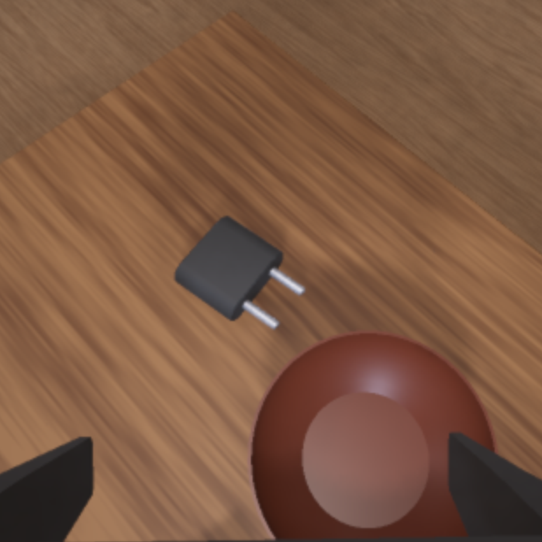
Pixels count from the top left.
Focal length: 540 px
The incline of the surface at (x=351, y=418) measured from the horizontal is 0°.
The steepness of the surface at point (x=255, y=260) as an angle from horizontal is 0°.
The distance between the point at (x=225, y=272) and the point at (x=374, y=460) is 97 millimetres.
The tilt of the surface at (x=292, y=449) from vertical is 51°.
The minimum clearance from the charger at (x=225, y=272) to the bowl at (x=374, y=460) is 25 millimetres.
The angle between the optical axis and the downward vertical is 22°.
